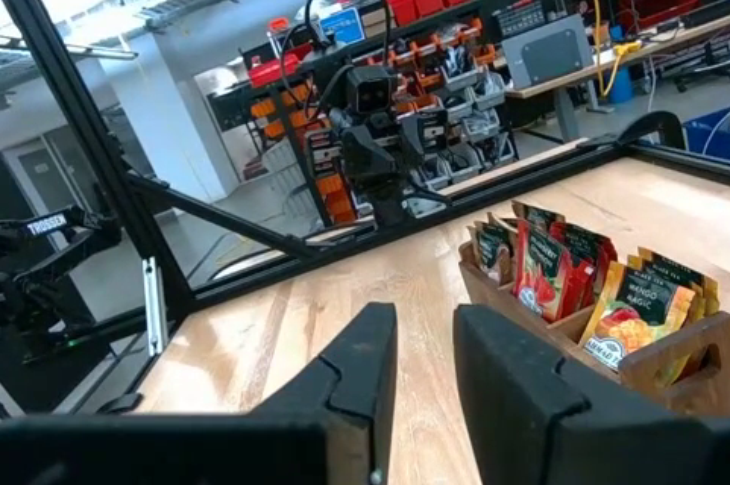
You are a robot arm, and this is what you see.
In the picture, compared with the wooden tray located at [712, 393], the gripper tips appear higher.
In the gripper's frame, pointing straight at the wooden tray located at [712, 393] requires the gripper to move down.
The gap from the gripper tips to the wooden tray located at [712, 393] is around 24.3 centimeters.
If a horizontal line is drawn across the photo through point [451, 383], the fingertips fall above it.
